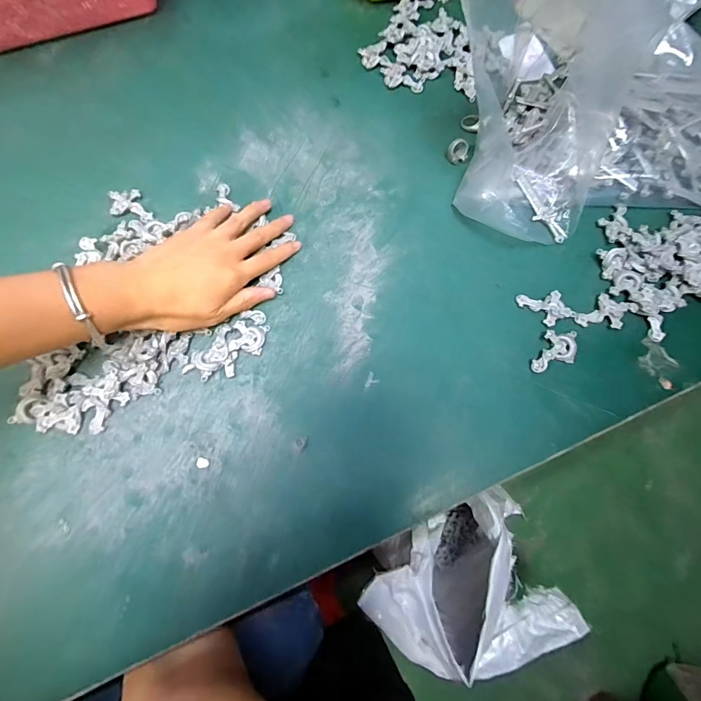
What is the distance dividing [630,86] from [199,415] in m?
0.543

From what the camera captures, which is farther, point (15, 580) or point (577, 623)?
point (577, 623)

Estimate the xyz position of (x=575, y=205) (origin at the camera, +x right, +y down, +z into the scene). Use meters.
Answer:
(0.222, -0.143, 0.391)

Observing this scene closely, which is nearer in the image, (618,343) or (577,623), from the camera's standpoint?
(618,343)

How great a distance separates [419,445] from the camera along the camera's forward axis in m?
0.338

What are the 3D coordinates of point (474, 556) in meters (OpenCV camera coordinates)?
(0.270, 0.436, 0.916)

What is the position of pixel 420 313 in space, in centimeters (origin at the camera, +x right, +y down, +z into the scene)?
(6.4, -3.4, 36.9)

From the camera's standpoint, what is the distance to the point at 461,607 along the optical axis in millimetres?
853

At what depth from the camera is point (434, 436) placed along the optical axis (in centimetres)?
33.8

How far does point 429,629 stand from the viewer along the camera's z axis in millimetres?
639

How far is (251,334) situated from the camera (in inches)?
14.69

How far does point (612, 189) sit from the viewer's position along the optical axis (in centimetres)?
40.1

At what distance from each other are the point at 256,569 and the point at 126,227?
0.321 metres

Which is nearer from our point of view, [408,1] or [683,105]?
[683,105]

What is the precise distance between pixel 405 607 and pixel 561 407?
471 mm

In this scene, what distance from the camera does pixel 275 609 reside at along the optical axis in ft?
1.397

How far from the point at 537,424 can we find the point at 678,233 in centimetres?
24.1

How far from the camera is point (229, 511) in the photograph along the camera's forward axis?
0.341 metres

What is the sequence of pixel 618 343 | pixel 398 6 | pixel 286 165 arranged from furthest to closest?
pixel 398 6, pixel 286 165, pixel 618 343

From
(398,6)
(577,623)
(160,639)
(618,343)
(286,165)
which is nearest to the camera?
(160,639)

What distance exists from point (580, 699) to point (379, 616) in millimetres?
604

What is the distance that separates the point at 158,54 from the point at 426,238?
384mm

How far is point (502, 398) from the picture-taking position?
0.346 m
